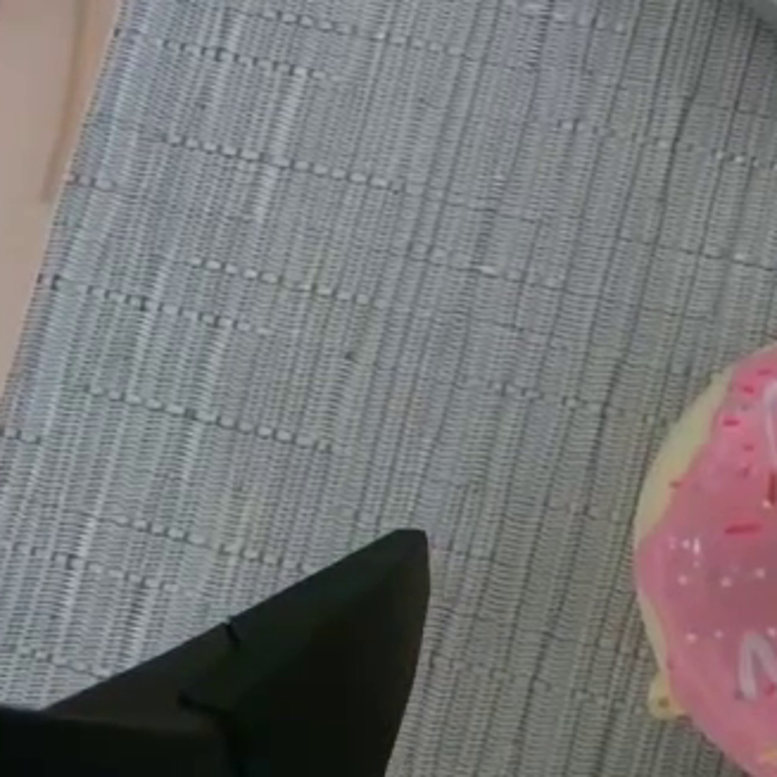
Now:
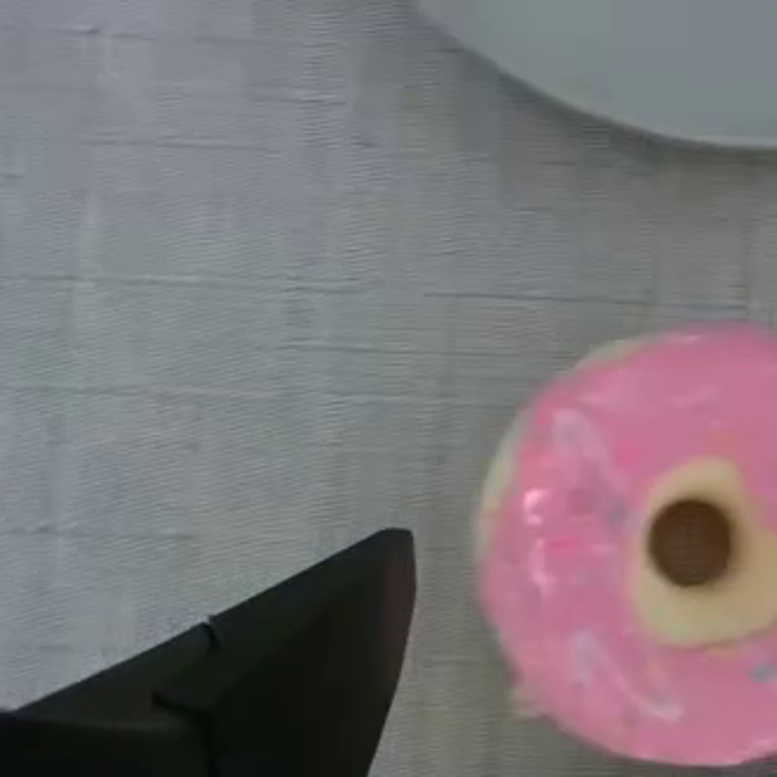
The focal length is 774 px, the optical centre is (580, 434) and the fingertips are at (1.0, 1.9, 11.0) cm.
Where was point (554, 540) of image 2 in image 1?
[740, 525]
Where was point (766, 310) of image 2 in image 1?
out of view
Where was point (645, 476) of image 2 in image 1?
out of view
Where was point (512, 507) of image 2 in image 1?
[695, 481]
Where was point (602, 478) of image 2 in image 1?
out of view
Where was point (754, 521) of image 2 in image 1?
out of view
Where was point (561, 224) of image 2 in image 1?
out of view
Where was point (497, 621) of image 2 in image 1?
[653, 607]
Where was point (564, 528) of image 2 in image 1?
[753, 513]
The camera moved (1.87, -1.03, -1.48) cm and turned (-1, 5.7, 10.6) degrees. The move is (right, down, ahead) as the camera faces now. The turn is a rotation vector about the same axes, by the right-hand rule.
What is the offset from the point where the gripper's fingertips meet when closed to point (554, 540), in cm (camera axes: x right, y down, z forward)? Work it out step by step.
Match in image 1: (740, 525)
Lens distortion: small
Without the rotation = (740, 525) rotated by (1, -5.7, -10.6) degrees = (674, 487)
Shift in x = 674 − 554 = 120 px
Pixels from centre = 674 − 580 = 94 px
Depth = (focal length × move right − pixels from centre × move ahead) / shift = (774 × 1.87 − 94 × (-1.48)) / 120 = (1447.38 − (-139.12)) / 120 = 1586.5 / 120 = 13.2 cm
Right of the camera = (x − centre x) × depth / focal length = (554 − 580) × 13.2 / 774 = -0.4 cm
Down from the camera = (y − centre y) × depth / focal length = (540 − 434) × 13.2 / 774 = 1.8 cm
From the fingertips = (right, down, depth) − fingertips = (-0.4, 1.8, 13.2) − (1.0, 1.9, 11.0) = (-1.4, -0.1, 2.2) cm
Between the fingers? no
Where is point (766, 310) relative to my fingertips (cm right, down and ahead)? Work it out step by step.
Match in image 1: out of view, so can't triangulate
Depth ≈ 16.5 cm
Right of the camera = (x − centre x) × depth / focal length = (766 − 580) × 16.5 / 774 = 4.0 cm
Down from the camera = (y − centre y) × depth / focal length = (310 − 434) × 16.5 / 774 = -2.6 cm
From the fingertips = (right, down, depth) − fingertips = (4.0, -2.6, 16.5) − (1.0, 1.9, 11.0) = (3.0, -4.5, 5.5) cm
Between the fingers? no
